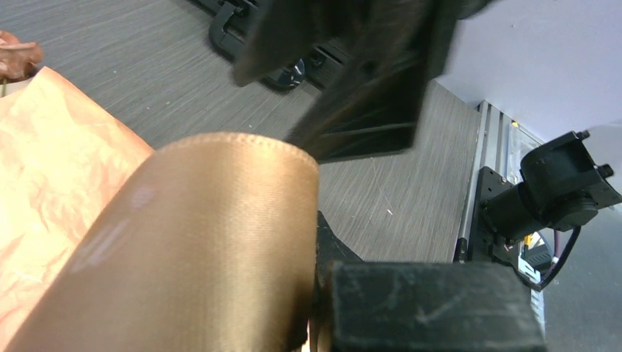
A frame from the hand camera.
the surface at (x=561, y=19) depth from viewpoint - 20.2 inches
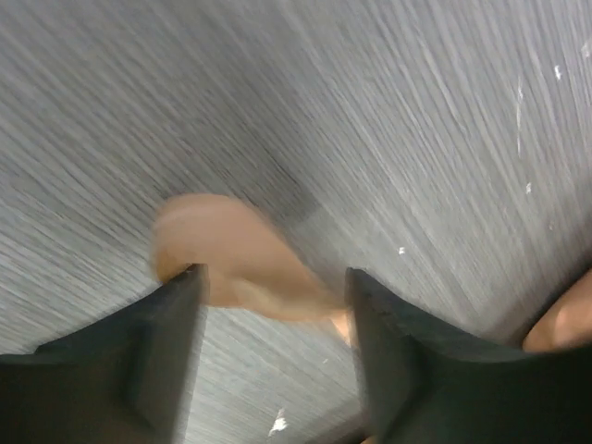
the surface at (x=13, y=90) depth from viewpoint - 4.5 inches
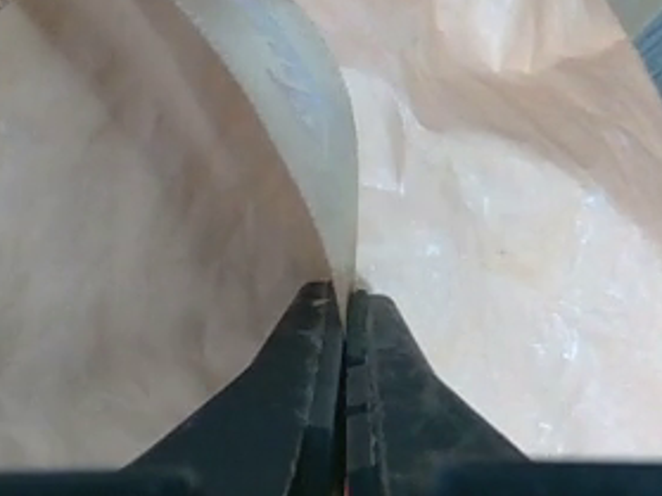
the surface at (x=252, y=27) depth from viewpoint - 5.6 inches
